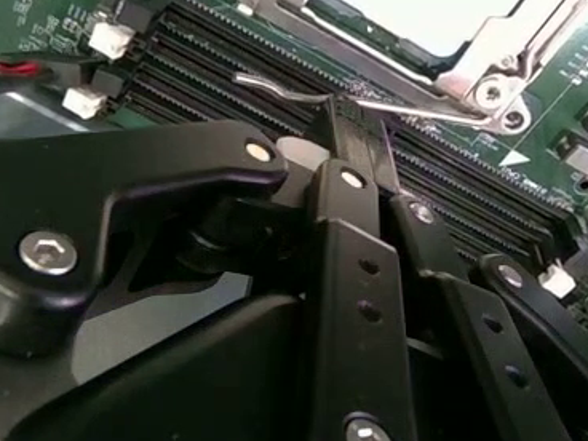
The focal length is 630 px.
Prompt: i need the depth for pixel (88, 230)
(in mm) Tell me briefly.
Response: The estimated depth of pixel (88, 230) from the camera is 78 mm.

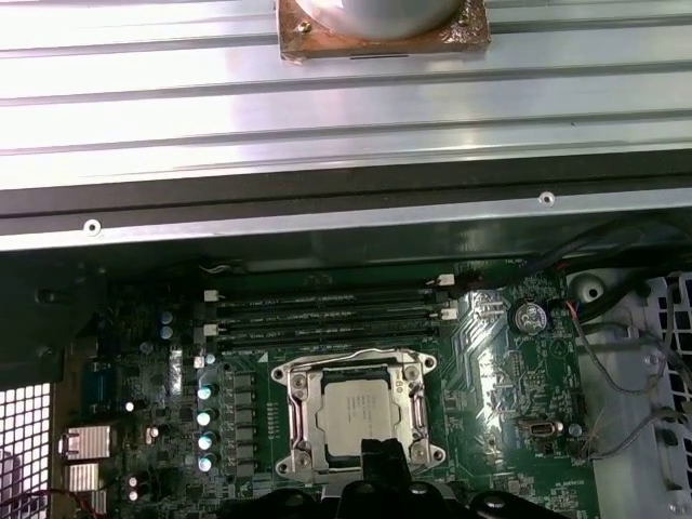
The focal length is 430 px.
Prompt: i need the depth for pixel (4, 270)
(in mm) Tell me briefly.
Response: The estimated depth of pixel (4, 270) from the camera is 158 mm.

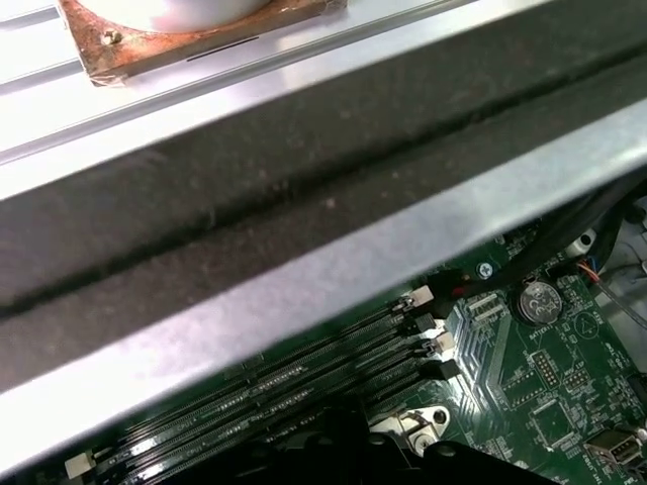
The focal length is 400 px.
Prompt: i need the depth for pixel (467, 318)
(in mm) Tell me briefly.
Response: The estimated depth of pixel (467, 318) from the camera is 185 mm.

